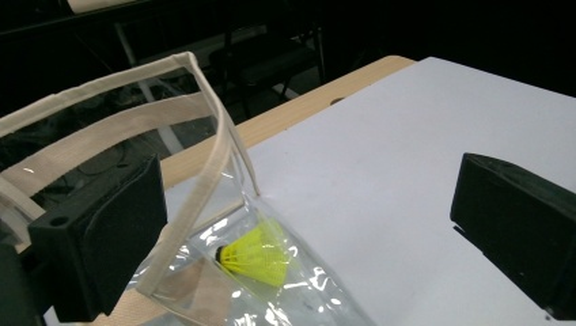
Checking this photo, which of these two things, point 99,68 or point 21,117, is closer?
point 21,117

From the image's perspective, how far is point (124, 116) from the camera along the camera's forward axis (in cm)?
26.8

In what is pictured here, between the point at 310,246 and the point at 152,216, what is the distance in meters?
0.26

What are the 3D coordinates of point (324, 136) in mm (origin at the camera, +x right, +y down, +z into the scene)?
(57, -43, 469)

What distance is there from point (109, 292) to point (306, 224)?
0.960 ft

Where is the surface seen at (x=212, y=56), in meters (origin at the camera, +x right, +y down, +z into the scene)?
(-0.331, -0.468, 1.287)

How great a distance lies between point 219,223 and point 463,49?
48.28 inches

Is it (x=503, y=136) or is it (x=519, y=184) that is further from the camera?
(x=503, y=136)

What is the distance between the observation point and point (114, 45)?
1.39 meters

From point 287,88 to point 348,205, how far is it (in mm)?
1526

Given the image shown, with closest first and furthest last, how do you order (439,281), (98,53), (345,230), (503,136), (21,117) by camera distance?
1. (21,117)
2. (439,281)
3. (345,230)
4. (503,136)
5. (98,53)

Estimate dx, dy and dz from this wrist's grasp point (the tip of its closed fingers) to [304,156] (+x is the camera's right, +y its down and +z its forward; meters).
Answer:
(0.015, -0.011, 0.327)

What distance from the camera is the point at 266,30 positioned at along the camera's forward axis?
1494 mm

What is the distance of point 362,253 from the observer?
1.033ft

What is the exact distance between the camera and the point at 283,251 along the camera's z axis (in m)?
0.32

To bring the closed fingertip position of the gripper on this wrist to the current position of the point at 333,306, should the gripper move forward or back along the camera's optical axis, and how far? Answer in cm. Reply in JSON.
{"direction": "forward", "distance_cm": 16.4}

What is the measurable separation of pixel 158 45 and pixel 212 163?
66.96 inches

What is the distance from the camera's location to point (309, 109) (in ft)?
1.85

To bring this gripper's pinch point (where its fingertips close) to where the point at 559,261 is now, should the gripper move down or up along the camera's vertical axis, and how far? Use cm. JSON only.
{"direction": "down", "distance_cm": 1.9}

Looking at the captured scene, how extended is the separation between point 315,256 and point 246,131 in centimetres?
28.5

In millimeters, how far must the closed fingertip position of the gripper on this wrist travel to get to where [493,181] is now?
56

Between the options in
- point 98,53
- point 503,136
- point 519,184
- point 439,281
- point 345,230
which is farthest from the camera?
point 98,53

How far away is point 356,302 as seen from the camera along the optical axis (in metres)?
0.28

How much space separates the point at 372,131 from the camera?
1.540 ft

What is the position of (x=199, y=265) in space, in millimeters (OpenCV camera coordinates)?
(-94, 108, 311)

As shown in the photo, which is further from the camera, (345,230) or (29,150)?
(345,230)

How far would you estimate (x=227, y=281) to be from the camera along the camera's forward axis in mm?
301
